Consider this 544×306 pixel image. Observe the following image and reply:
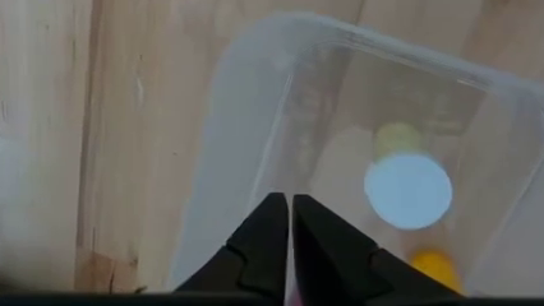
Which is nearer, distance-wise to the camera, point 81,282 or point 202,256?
point 202,256

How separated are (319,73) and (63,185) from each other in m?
0.177

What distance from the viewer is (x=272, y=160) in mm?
222

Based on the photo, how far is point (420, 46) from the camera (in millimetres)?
189

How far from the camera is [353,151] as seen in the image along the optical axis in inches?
8.29

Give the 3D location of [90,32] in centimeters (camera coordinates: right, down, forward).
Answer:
(-10.1, -6.7, 22.2)

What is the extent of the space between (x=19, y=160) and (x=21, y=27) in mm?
85

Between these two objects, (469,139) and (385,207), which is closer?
(385,207)

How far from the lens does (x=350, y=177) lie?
0.215 metres

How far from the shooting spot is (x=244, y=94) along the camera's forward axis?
0.702ft

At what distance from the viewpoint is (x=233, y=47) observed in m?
0.208

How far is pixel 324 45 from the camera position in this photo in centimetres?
19.8

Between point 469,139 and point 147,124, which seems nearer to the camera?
point 469,139

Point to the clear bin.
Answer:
(508, 154)

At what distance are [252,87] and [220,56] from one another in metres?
0.023

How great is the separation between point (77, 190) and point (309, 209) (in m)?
0.211

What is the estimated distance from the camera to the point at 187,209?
0.801 feet

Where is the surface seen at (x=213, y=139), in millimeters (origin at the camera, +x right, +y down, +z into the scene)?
(-32, -7, 226)
